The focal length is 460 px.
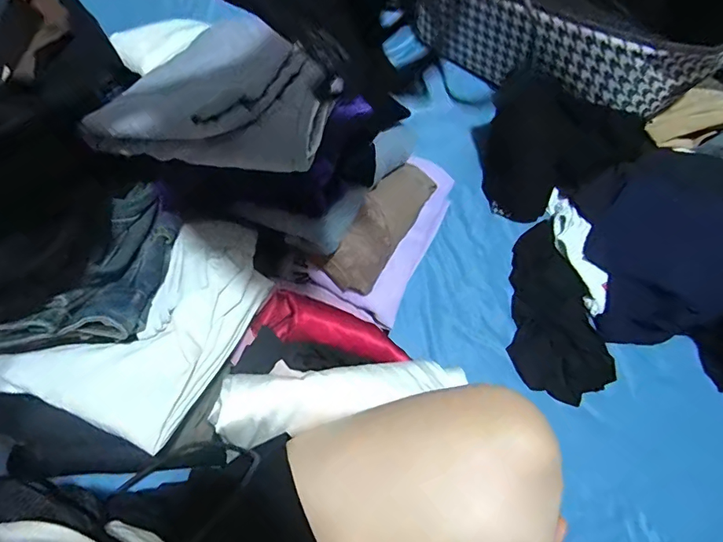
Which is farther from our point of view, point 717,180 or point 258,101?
point 717,180

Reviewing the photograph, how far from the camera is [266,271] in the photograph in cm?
59.7

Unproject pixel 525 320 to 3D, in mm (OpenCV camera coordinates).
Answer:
(220, 67, 617)

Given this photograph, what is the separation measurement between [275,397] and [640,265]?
517 millimetres

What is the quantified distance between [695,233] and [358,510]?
560mm

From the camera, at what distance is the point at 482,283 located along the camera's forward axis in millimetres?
650

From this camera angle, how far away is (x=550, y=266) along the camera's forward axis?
0.652 m

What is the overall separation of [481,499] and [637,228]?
478 mm

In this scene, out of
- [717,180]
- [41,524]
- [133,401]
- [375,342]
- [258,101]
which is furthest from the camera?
[717,180]

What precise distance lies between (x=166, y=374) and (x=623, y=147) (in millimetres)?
659

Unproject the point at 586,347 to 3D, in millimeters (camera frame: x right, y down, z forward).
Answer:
(285, 97, 581)

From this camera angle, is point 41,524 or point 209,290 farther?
point 209,290

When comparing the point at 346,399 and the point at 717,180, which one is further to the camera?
the point at 717,180

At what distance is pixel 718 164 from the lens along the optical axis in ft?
2.007

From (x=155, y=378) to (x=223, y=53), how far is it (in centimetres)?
34.4

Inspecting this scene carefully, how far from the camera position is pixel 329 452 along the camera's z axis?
0.401m

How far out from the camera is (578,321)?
0.598 m

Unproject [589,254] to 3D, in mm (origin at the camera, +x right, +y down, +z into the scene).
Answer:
(323, -23, 652)

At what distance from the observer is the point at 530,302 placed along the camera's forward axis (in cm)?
62.8

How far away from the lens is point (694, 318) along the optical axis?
0.586 metres

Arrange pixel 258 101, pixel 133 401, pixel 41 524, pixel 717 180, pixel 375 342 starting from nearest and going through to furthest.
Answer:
1. pixel 41 524
2. pixel 133 401
3. pixel 258 101
4. pixel 375 342
5. pixel 717 180

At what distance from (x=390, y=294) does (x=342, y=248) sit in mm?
102

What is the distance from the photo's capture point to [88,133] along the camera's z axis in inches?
16.38
